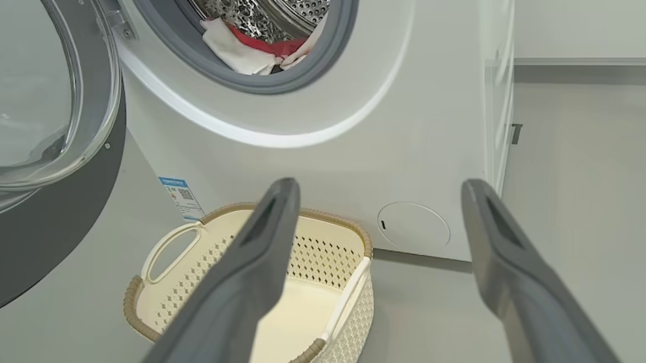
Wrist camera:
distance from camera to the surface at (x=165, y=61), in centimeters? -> About 55.9 centimeters
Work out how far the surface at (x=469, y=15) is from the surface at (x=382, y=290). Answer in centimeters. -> About 38.1 centimeters
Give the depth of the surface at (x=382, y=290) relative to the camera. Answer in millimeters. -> About 584 millimeters
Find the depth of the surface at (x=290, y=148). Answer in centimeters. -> About 54.6 centimeters
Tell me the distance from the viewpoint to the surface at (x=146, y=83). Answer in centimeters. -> About 58.1 centimeters
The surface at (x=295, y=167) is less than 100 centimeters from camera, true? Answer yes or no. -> Yes
